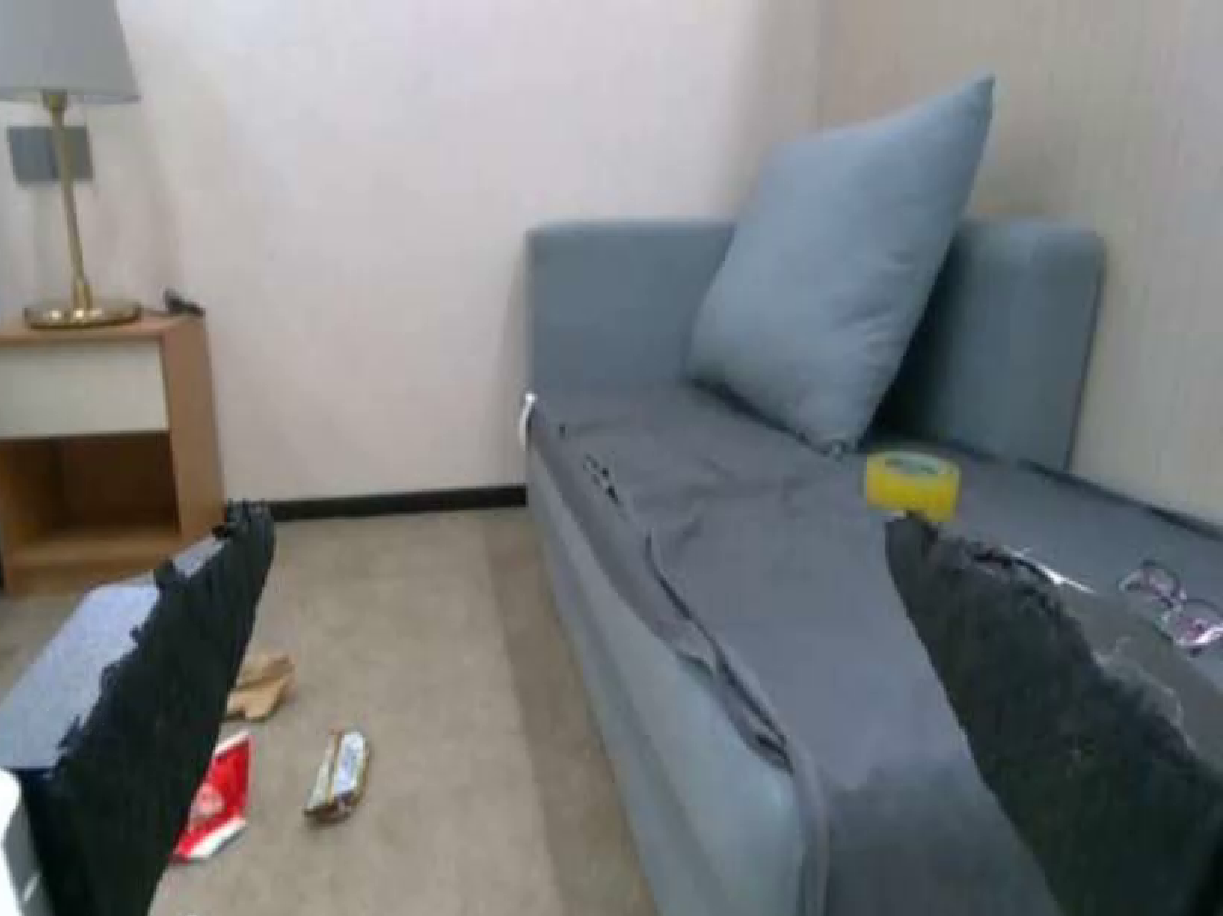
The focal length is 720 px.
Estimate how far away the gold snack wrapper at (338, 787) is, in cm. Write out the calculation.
Actual span ≈ 14.3 cm
Edge pixels: (326, 821), (358, 732)
Span in pixels = sqrt((358 - 326)^2 + (821 - 732)^2) = 95 px
Depth = focal length * actual span / span in pixels = 720 * 14.3 / 95 = 108.4 cm
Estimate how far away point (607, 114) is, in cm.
181.8
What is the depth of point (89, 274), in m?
1.767
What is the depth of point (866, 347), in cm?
118.5
